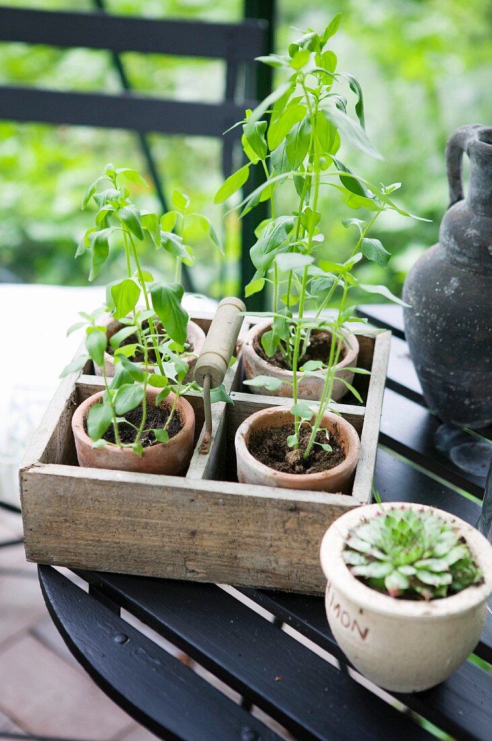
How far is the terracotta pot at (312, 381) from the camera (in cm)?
99.6
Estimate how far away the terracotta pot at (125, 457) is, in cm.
87.0
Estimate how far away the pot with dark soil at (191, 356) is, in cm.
104.1
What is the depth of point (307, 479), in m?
0.86
